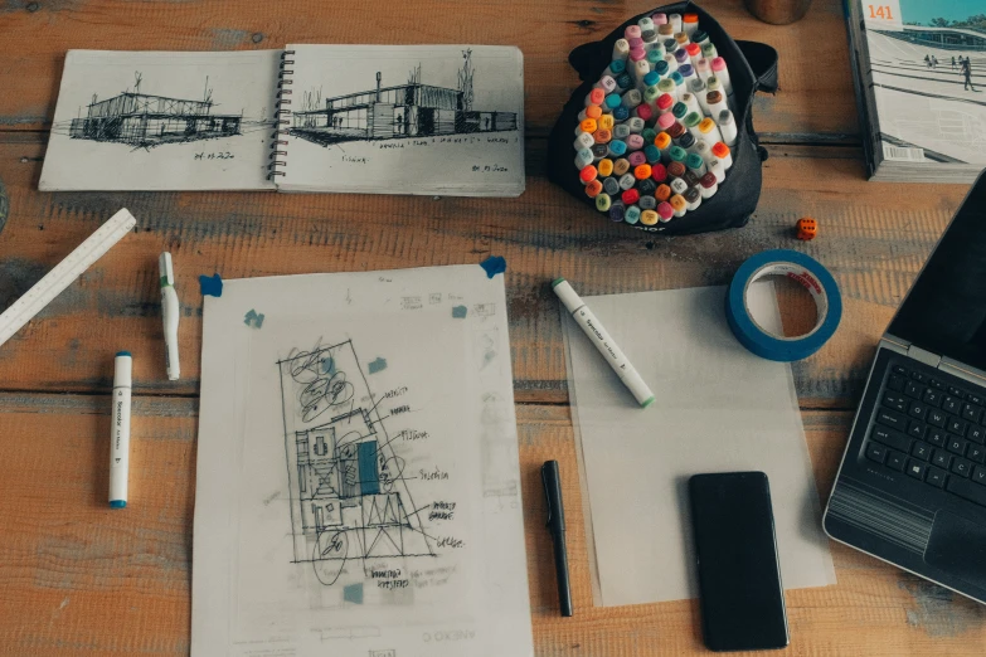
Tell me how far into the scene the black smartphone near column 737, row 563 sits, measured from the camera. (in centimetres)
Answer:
The depth is 97.4 cm.
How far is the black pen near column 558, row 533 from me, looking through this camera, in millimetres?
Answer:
Somewhere near 985 mm.
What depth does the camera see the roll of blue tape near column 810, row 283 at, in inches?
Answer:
It's 41.2 in away.
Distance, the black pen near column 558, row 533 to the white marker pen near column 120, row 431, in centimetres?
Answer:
Roughly 41.0 cm.
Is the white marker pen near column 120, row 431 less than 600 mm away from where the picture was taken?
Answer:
nope
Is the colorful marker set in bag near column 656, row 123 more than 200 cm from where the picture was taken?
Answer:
nope
